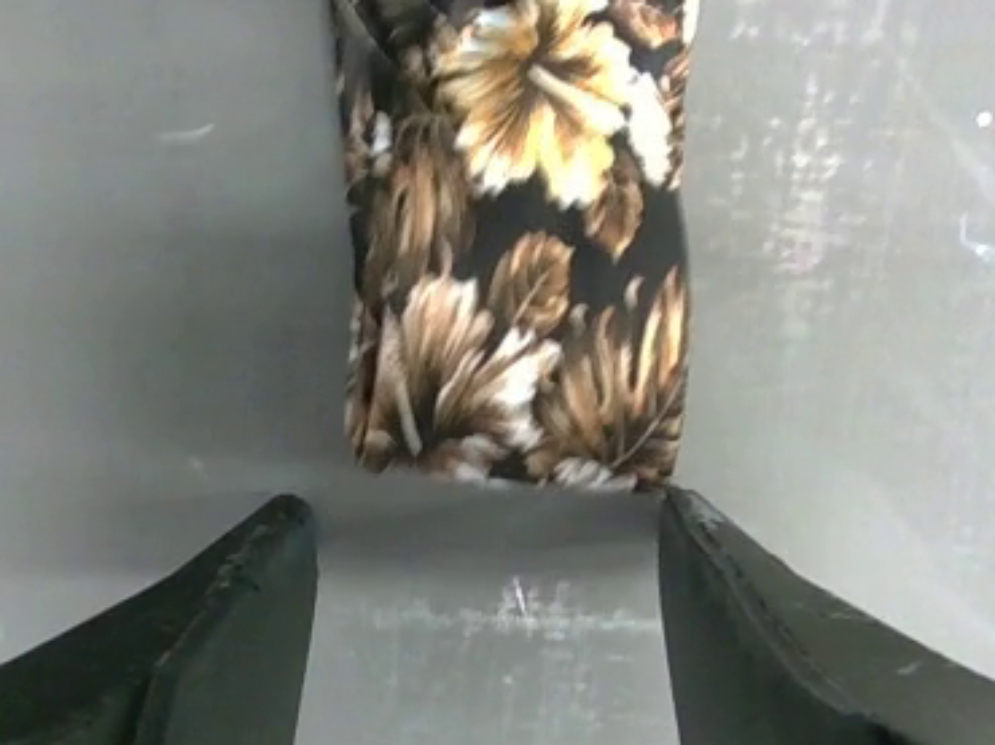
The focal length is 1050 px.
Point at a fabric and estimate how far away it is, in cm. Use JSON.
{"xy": [512, 114], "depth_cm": 11.4}
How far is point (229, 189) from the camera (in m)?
0.14
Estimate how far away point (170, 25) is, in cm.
13.0
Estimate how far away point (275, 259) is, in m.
0.14
